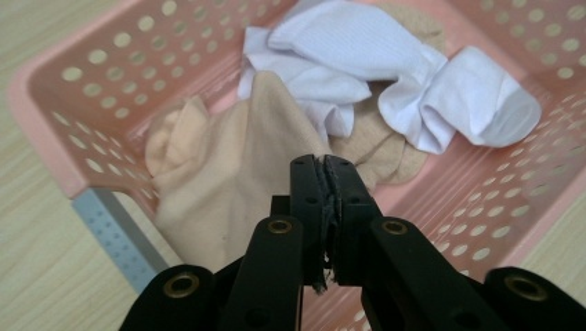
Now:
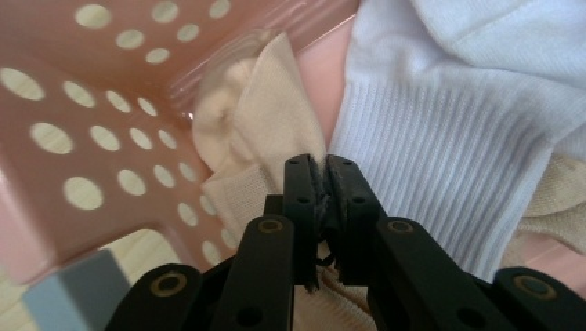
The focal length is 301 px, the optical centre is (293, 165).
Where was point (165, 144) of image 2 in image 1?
[128, 161]
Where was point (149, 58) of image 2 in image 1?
[117, 114]
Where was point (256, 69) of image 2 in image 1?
[182, 114]
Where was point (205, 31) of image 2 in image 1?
[150, 98]
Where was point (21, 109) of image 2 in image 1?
[64, 128]
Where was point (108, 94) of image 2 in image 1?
[96, 132]
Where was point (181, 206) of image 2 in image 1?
[141, 189]
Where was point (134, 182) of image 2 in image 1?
[116, 170]
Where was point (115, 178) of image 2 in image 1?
[106, 165]
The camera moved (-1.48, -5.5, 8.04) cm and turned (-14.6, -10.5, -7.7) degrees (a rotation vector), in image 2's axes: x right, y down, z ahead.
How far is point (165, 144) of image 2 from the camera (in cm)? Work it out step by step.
Match in image 1: (128, 161)
Lens distortion: small
Corrected for the turn = (128, 161) rotated by (14.6, 10.5, 7.7) degrees = (195, 68)
Disparity in y = 68 - 144 = -76 px
Pixels from centre = 68 - 165 = -97 px
Depth = (focal length * move down - pixels from centre * move ahead) / disparity = (301 * (-5.5) - (-97) * 8.04) / (-76) = (-1655.5 - (-779.88)) / (-76) = -875.62 / (-76) = 11.5 cm
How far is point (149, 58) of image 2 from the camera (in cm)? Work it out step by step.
Match in image 1: (117, 114)
Lens distortion: small
Corrected for the turn = (117, 114) rotated by (14.6, 10.5, 7.7) degrees = (186, 18)
Disparity in y = 18 - 58 = -40 px
Pixels from centre = 18 - 165 = -147 px
Depth = (focal length * move down - pixels from centre * move ahead) / disparity = (301 * (-5.5) - (-147) * 8.04) / (-40) = (-1655.5 - (-1181.88)) / (-40) = -473.62 / (-40) = 11.8 cm
